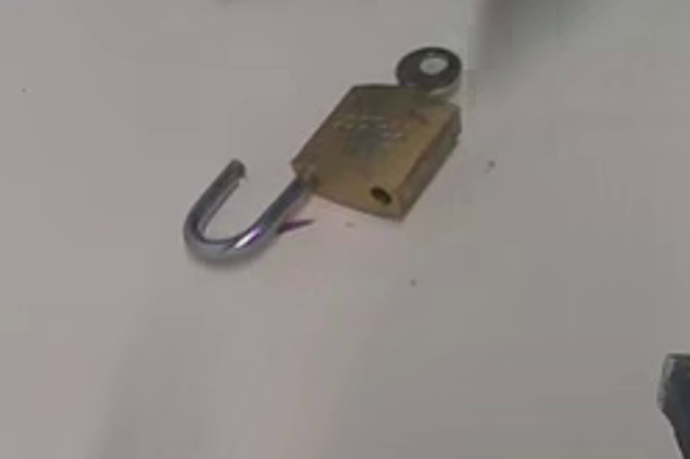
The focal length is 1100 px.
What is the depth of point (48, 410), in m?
0.189
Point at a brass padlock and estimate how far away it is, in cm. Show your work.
Position in the image: (388, 137)
Endpoints: (205, 258), (451, 106)
Span in pixels = √((451 - 205)² + (258 - 106)²) = 289 px
Real span ≈ 5.1 cm
Distance from the camera = focal length · real span / span in pixels = 1100 · 5.1 / 289 = 19.4 cm
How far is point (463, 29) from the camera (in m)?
0.211
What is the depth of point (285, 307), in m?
0.187
